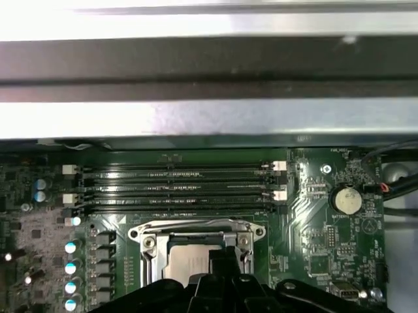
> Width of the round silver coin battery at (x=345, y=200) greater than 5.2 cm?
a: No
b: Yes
a
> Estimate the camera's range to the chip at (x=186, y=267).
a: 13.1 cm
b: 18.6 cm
b
